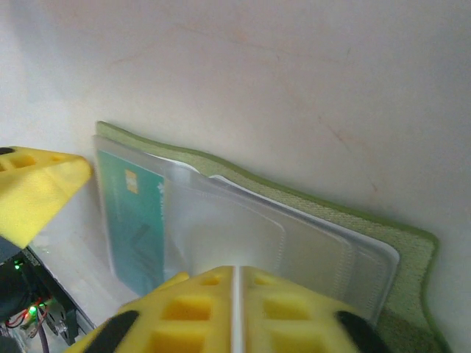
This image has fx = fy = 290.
Lining the jaws up with the teal credit card requires a translation of 5 cm to the left and 0 cm up.
Only counting the approach direction, the teal credit card is forward of the fingertip plane by 6 cm.
